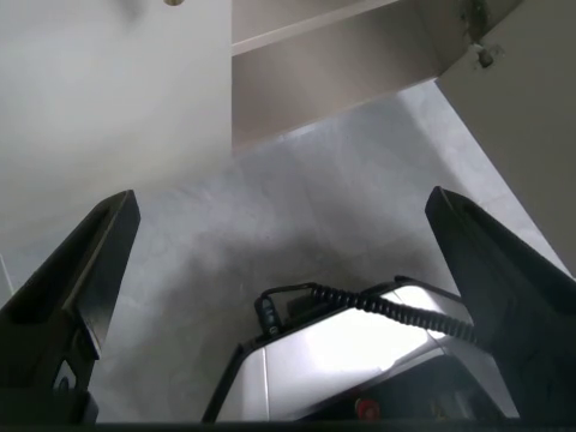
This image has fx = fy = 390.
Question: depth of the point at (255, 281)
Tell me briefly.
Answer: The estimated depth of the point at (255, 281) from the camera is 736 millimeters.

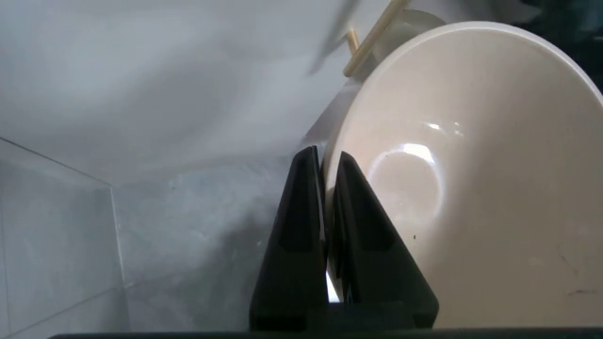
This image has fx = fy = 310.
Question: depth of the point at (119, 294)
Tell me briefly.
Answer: The estimated depth of the point at (119, 294) from the camera is 698 millimeters.

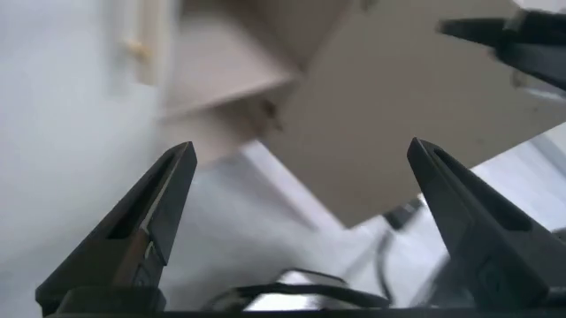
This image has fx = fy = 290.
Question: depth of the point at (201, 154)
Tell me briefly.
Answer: The estimated depth of the point at (201, 154) from the camera is 831 millimeters.

